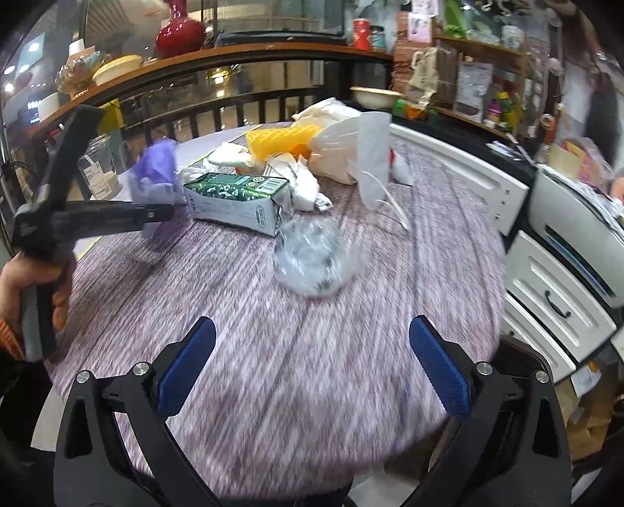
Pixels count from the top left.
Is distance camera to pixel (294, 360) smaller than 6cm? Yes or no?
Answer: No
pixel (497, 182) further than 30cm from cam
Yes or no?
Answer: Yes
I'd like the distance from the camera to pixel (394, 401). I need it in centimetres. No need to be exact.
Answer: ~12cm
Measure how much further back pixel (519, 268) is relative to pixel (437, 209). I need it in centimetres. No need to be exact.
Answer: ~17cm
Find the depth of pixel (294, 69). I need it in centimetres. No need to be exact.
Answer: ~120cm
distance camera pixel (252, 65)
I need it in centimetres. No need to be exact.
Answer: ~107cm
